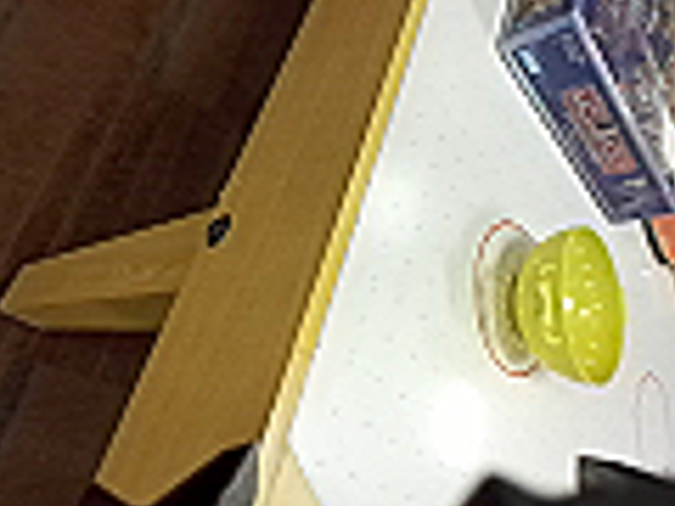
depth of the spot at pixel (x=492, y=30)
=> 45.8 cm
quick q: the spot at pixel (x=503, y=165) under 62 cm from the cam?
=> yes
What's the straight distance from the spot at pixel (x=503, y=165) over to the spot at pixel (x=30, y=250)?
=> 80.7 cm
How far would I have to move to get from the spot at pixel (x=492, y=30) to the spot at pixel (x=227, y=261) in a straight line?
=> 32.0 cm
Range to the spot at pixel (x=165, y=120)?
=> 108.3 cm
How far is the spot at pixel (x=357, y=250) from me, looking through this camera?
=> 30.3 cm
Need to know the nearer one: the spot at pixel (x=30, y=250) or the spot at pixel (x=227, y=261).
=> the spot at pixel (x=227, y=261)
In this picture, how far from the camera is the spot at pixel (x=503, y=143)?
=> 44.7 cm
